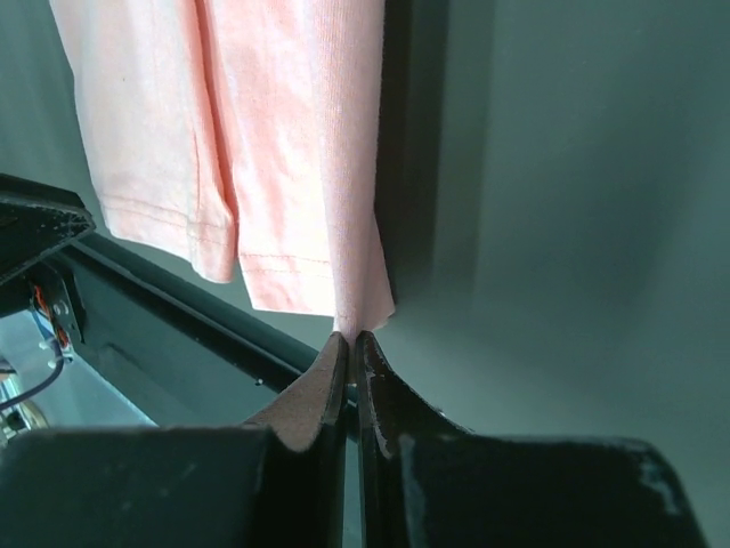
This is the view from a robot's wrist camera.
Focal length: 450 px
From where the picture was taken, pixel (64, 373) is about 519 mm away.
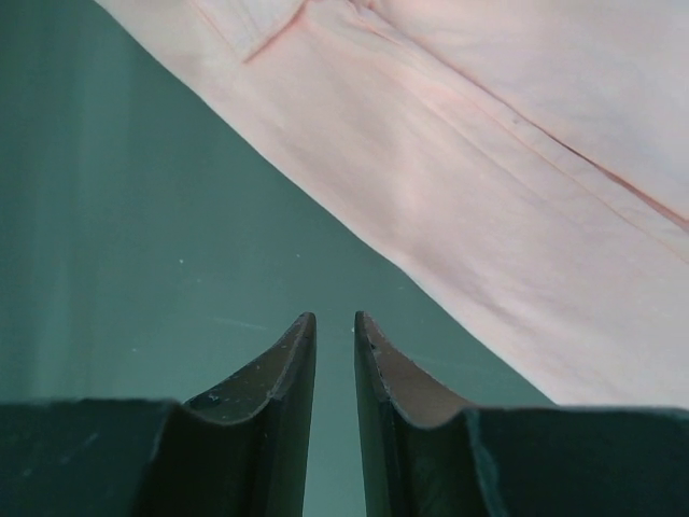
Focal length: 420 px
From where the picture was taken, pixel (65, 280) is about 368 mm away.
